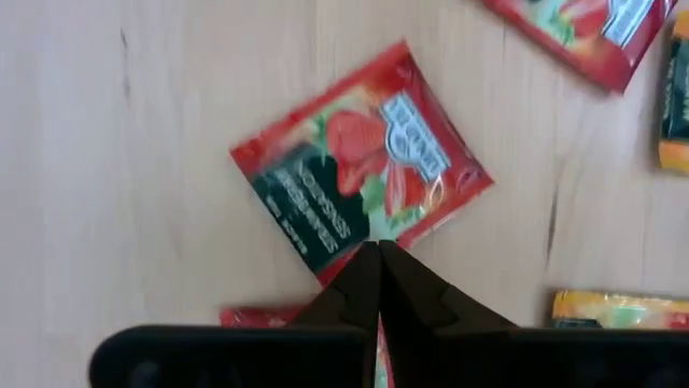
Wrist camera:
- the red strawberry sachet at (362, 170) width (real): 0.073 m
